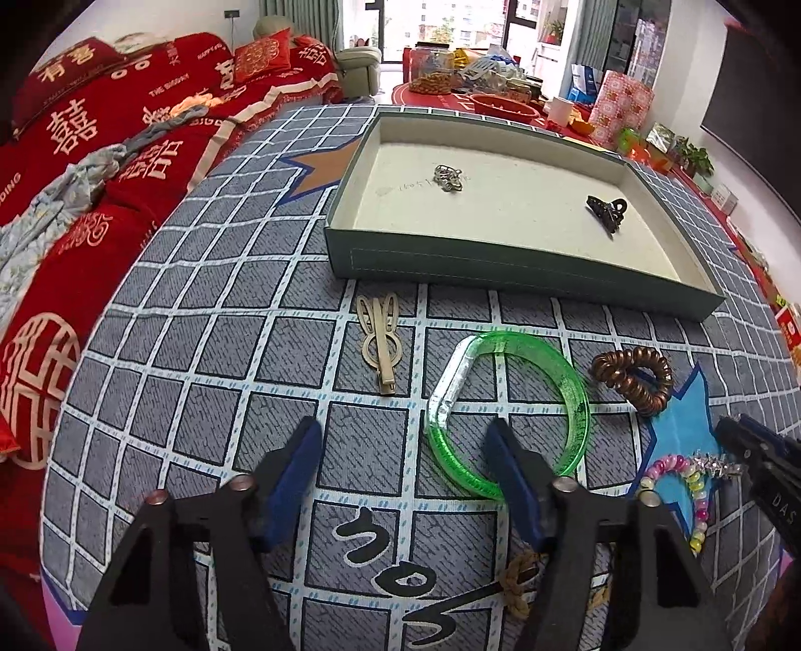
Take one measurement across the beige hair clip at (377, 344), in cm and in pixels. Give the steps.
Physical size ≈ 1.8 cm
Edge pixels: (362, 345), (400, 343)
Apparent size = √((400 − 362)² + (345 − 343)²) = 38 px
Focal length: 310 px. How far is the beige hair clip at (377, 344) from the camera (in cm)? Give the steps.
Depth = focal length × physical size ÷ apparent size = 310 × 1.8 ÷ 38 = 14.7 cm
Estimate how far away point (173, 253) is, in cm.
18.7
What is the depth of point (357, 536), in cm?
10.2
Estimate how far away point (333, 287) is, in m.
0.17
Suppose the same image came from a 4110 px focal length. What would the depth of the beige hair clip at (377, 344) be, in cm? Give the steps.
Depth = focal length × physical size ÷ apparent size = 4110 × 1.8 ÷ 38 = 194.7 cm
